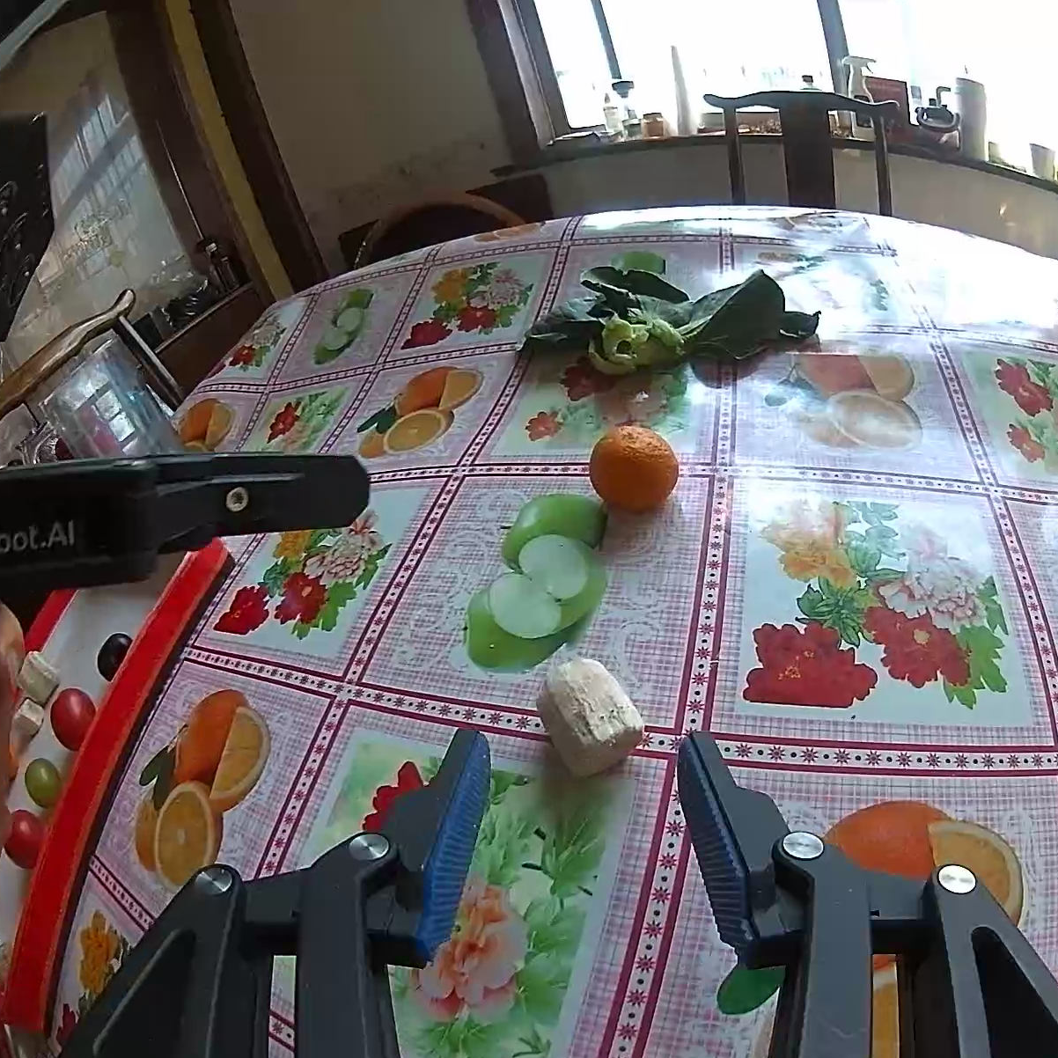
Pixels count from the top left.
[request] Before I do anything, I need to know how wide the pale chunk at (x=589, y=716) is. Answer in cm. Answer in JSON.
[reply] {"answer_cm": 2.5}
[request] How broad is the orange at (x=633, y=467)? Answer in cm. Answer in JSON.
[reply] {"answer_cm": 3.4}
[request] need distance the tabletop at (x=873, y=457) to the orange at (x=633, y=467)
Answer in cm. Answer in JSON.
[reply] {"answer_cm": 10.9}
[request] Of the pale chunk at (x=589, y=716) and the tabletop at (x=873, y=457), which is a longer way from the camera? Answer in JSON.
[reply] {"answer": "tabletop"}
